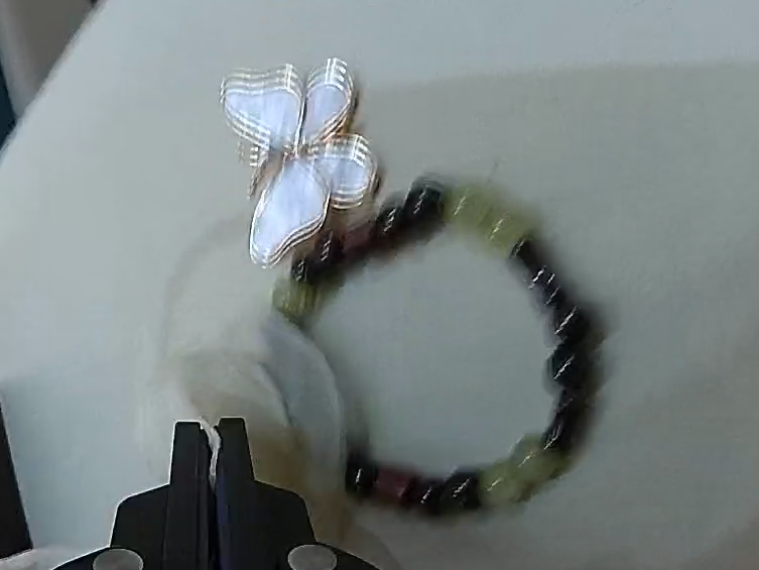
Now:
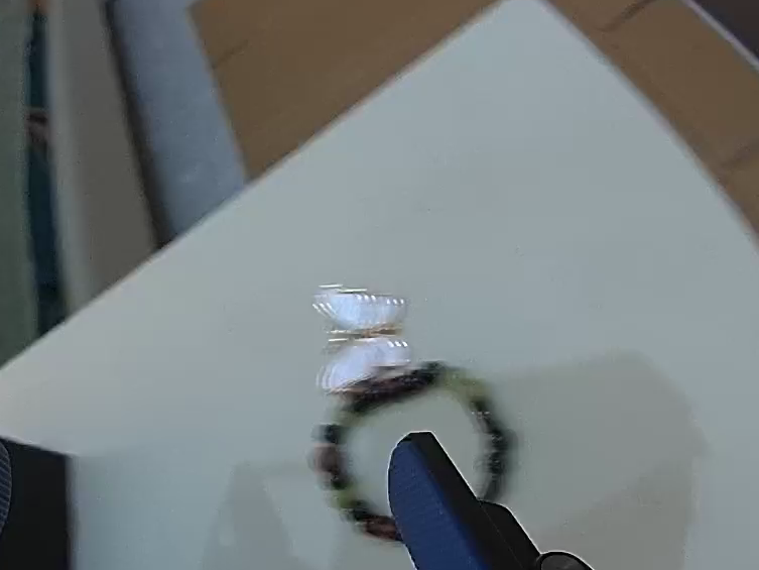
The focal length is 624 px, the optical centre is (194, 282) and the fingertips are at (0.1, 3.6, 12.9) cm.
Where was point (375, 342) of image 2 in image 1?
[314, 158]
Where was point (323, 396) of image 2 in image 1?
[260, 268]
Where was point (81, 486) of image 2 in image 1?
[13, 417]
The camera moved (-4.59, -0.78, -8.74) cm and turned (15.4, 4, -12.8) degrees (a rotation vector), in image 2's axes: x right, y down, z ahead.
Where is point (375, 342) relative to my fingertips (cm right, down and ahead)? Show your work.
In image 1: (314, 158)
Lens distortion: small
Corrected for the turn = (314, 158) rotated by (-15.4, -4, 12.8) degrees = (274, 351)
Shift in x = 274 − 375 = -101 px
Pixels from centre = 274 − 194 = 80 px
Depth = (focal length × move right − pixels from centre × move ahead) ÷ shift = (624 × (-4.59) − 80 × (-8.74)) ÷ (-101) = (-2864.16 − (-699.2)) ÷ (-101) = -2164.96 ÷ (-101) = 21.4 cm
Right of the camera ≈ 6.4 cm
Down from the camera ≈ 2.1 cm
From the fingertips = (right, down, depth) − fingertips = (6.4, 2.1, 21.4) − (0.1, 3.6, 12.9) = (6.3, -1.5, 8.5) cm
Would the fingertips close on that exact spot? no
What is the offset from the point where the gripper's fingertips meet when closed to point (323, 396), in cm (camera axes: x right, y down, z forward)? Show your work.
In image 1: (260, 268)
Lens distortion: small
Corrected for the turn = (260, 268) rotated by (-15.4, -4, 12.8) degrees = (200, 448)
Shift in x = 200 − 323 = -123 px
Pixels from centre = 200 − 194 = 6 px
Depth = (focal length × move right − pixels from centre × move ahead) ÷ shift = (624 × (-4.59) − 6 × (-8.74)) ÷ (-123) = (-2864.16 − (-52.44)) ÷ (-123) = -2811.72 ÷ (-123) = 22.9 cm
Right of the camera ≈ 4.8 cm
Down from the camera ≈ 4.3 cm
From the fingertips = (right, down, depth) − fingertips = (4.8, 4.3, 22.9) − (0.1, 3.6, 12.9) = (4.7, 0.7, 10.0) cm
Would the fingertips close on that exact spot? no
